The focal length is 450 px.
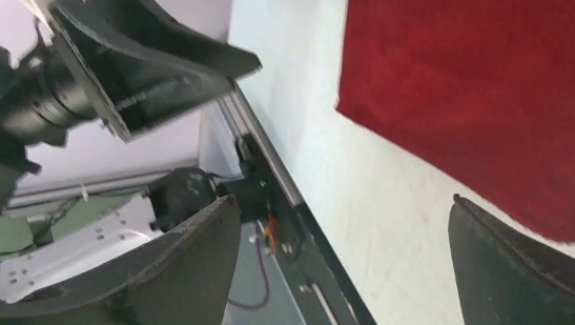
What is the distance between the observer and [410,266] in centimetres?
38.2

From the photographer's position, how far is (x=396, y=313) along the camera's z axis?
41.4 centimetres

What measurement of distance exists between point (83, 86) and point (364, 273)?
0.982ft

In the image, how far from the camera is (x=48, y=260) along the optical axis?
1.853 ft

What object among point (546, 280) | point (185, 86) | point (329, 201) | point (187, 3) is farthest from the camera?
point (187, 3)

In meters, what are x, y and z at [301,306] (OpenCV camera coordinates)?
(0.020, 0.189, 0.602)

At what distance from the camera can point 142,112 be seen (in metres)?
0.34

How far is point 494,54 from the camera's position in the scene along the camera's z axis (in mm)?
259

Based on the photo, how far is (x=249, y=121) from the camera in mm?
674

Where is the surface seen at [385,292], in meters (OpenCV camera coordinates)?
(0.094, 0.124, 0.425)

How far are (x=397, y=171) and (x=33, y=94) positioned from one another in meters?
0.29

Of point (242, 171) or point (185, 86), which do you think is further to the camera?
point (242, 171)

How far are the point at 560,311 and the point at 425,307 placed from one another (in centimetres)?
33.0

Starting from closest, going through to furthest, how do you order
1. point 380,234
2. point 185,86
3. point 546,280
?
1. point 546,280
2. point 185,86
3. point 380,234

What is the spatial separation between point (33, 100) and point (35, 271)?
0.28m

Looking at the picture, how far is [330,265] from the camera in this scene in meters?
0.52

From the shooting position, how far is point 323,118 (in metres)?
0.48

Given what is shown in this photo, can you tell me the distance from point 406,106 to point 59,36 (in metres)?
0.25

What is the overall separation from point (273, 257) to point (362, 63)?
1.218ft

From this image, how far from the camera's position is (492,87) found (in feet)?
0.87

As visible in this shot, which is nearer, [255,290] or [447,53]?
[447,53]

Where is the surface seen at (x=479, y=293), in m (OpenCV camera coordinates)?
(0.048, 0.033, 0.108)
